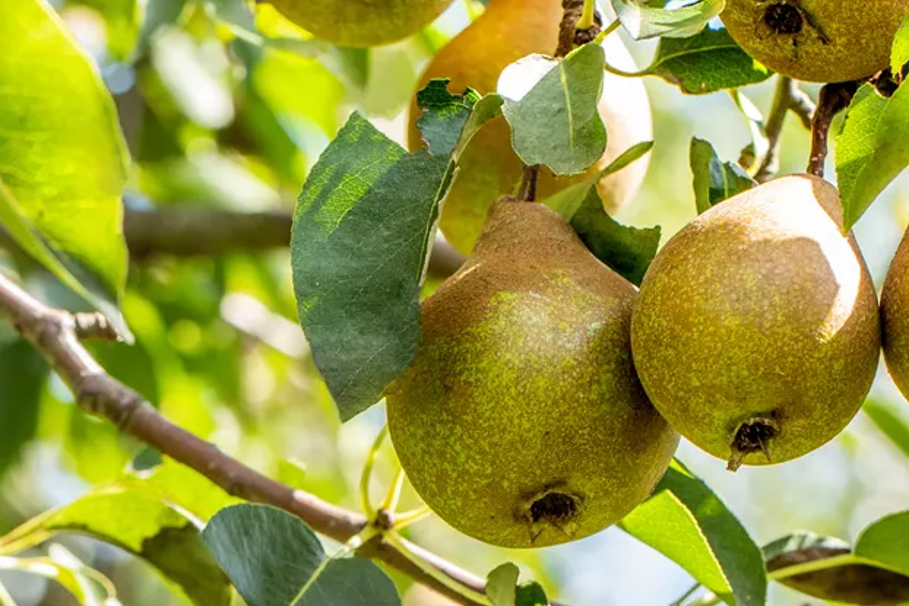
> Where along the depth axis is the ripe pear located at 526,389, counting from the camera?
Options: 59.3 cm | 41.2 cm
59.3 cm
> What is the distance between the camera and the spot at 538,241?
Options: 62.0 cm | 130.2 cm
62.0 cm
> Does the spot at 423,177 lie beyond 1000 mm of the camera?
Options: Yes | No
No
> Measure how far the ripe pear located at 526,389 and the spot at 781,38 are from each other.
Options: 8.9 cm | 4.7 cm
8.9 cm
